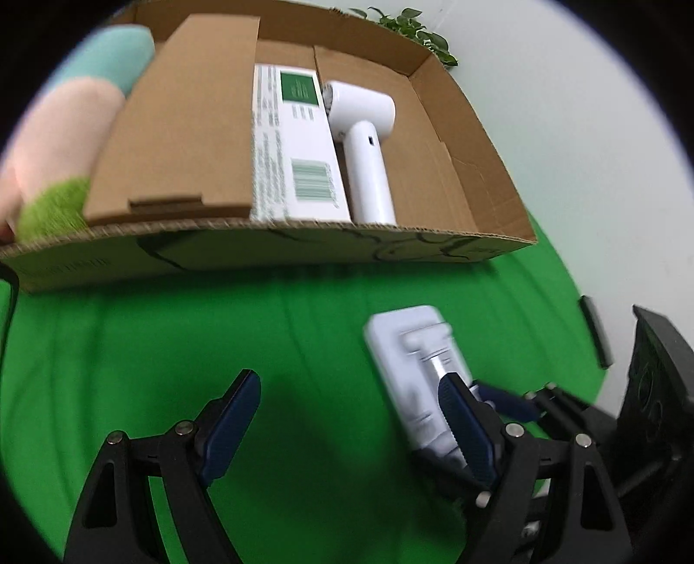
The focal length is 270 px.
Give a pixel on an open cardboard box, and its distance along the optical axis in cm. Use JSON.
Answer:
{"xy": [304, 242], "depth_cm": 13.4}

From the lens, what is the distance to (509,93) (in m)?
0.510

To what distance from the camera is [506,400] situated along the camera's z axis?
0.159 meters

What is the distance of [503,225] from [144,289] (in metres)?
0.328

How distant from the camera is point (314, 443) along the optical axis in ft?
0.415

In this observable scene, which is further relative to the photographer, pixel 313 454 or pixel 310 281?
pixel 310 281

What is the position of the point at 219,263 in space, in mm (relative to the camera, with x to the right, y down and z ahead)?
(-72, -16, 138)

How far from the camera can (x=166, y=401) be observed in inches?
3.93

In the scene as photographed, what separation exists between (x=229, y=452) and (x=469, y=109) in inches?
15.77

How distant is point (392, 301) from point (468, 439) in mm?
126

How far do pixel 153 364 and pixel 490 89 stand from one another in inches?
38.62

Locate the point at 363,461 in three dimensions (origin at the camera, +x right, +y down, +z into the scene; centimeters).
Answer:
(0.9, 9.7, 13.1)

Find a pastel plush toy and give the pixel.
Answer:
(64, 130)

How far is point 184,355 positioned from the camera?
115 mm

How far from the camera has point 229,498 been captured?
94 millimetres

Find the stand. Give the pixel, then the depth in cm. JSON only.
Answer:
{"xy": [408, 347], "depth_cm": 15.8}

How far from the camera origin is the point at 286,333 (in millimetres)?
146

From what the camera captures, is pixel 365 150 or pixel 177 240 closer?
pixel 177 240

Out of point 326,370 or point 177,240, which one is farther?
point 326,370

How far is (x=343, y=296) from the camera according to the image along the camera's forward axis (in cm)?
17.4

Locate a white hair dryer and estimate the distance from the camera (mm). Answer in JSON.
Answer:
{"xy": [364, 165], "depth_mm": 179}

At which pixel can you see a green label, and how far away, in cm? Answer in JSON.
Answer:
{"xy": [299, 88], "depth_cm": 17.1}
